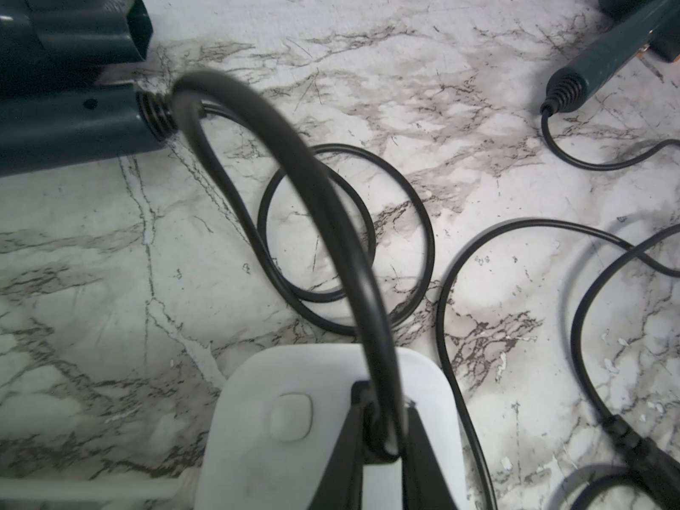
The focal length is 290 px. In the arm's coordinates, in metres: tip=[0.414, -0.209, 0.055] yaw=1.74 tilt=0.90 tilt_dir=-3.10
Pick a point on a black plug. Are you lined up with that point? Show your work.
Black plug: at (674, 484)
Where the gripper would land if it went straight down: (376, 421)
Gap right in the image ~ 0.142 m
Gap up in the image ~ -0.028 m
Image right, in the arm's axes = (cos(yaw), sin(yaw)) = (cos(1.74), sin(1.74)) = (-0.168, 0.986)
Image up, in the arm's axes = (-sin(yaw), cos(yaw)) = (-0.986, -0.168)
Move = gap right * image right + gap up * image up = 0.142 * (-0.168, 0.986) + (-0.028) * (-0.986, -0.168) = (0.004, 0.145) m
Goal = tip + move = (0.414, -0.209) + (0.004, 0.145) = (0.418, -0.064) m
Distance to move = sqrt(0.004**2 + 0.145**2) = 0.145 m
Lined up (within 0.02 m)? 0.145 >= 0.02, so no
